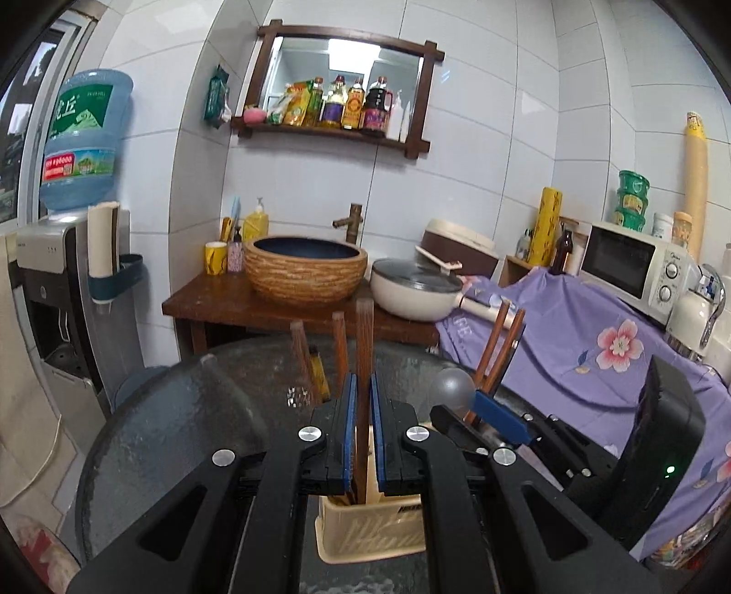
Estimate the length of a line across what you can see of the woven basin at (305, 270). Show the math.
True size ~ 34.8 cm
Opposite edges: (242, 266), (363, 276)
Size in the image = sqrt((363 - 242)**2 + (276 - 266)**2) = 121 px
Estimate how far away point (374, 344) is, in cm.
64.8
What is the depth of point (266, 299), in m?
0.77
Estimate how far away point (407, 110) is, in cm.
90.1
